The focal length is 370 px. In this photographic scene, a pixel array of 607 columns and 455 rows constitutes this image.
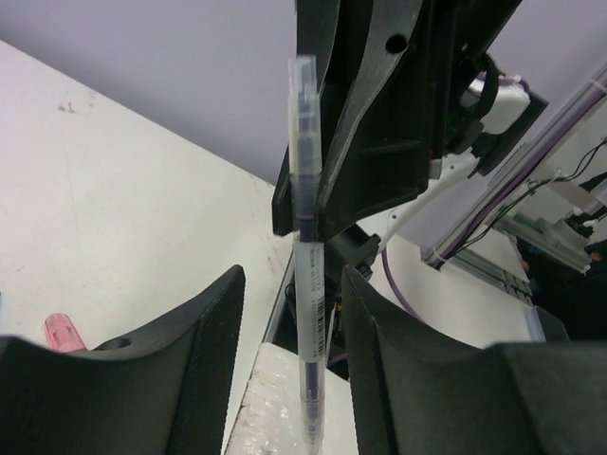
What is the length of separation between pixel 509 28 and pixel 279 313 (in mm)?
546

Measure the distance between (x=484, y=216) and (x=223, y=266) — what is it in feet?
1.612

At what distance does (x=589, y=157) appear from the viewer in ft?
2.284

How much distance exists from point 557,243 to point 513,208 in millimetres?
175

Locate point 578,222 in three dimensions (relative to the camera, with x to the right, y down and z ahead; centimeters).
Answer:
(88.5, -2.6, 120.4)

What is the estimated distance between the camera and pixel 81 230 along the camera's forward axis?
1.493 feet

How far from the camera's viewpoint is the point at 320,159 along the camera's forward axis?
4.70 inches

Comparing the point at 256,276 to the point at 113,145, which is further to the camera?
the point at 113,145

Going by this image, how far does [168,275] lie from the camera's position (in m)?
0.468

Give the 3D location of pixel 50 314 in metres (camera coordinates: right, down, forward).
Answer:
(-0.261, 0.085, 0.368)

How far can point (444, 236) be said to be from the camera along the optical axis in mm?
763

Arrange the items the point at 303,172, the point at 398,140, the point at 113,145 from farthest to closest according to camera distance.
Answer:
1. the point at 113,145
2. the point at 398,140
3. the point at 303,172

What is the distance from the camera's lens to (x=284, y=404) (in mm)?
408

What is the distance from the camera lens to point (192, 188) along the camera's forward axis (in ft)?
2.013

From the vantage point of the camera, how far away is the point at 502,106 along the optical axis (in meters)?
0.395

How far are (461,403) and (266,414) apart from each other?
39.1 cm

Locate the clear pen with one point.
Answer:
(305,236)

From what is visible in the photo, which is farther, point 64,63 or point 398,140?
point 64,63
